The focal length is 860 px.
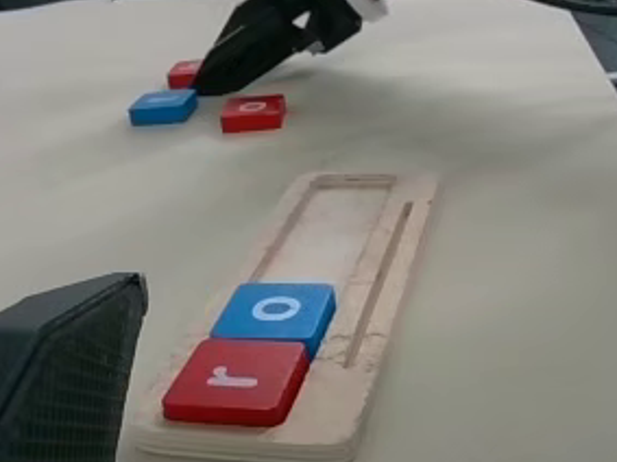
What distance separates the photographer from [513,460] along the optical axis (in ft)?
0.634

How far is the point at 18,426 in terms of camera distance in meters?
0.068

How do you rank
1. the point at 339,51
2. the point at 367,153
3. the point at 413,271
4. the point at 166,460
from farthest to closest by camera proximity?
1. the point at 339,51
2. the point at 367,153
3. the point at 413,271
4. the point at 166,460

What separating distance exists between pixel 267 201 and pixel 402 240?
0.079 m

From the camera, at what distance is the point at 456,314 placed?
0.251 meters

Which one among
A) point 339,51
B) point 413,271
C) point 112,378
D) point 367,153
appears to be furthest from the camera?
point 339,51

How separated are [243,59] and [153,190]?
0.120 meters

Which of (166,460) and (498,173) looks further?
(498,173)

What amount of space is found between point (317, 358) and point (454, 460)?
50mm

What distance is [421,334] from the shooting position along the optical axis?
24.6cm

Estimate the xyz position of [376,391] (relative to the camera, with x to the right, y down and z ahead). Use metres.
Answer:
(0.018, 0.042, 0.224)

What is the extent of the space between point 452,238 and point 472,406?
9.3 cm

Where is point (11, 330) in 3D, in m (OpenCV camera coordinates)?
(-0.026, 0.009, 0.078)

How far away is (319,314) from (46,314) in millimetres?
161

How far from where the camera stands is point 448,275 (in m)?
0.273

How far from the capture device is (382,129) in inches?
15.52

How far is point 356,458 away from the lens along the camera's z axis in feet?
0.664

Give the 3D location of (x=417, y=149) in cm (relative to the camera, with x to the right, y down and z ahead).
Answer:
(4.8, -3.5, 36.9)

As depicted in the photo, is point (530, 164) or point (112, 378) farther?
point (530, 164)

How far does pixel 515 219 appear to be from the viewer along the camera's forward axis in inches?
11.94

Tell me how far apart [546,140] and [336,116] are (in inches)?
4.15

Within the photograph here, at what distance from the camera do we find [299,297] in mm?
251

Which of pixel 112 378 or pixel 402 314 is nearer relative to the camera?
pixel 112 378
